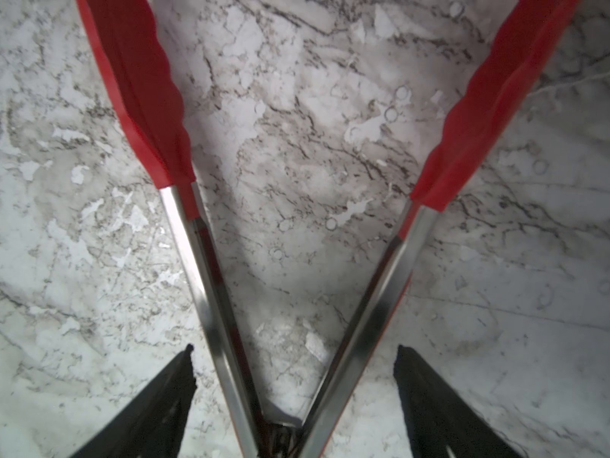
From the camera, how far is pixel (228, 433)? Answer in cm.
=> 13.0 cm
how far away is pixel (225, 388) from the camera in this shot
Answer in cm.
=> 10.7 cm
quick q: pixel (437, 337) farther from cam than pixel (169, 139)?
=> yes
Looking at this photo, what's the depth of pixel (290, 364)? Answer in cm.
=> 12.2 cm
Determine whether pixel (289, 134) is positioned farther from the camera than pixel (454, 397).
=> yes
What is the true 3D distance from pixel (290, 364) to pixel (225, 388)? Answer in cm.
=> 3.1 cm
